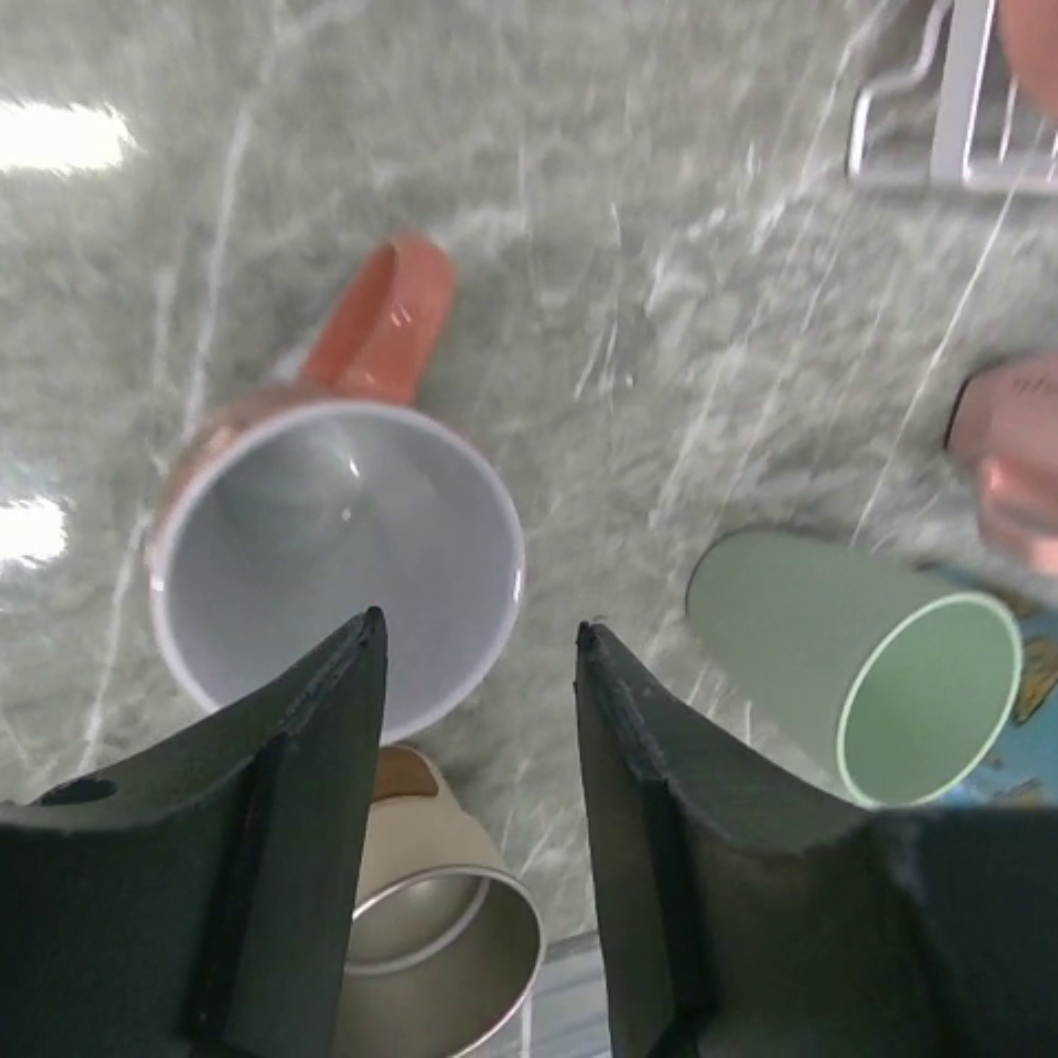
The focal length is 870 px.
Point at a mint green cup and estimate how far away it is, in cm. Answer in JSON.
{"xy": [882, 715], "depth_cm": 31.6}
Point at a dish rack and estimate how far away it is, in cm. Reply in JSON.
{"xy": [946, 120], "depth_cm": 27.7}
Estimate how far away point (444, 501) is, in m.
0.21
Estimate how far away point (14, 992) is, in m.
0.05
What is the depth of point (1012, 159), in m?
0.35
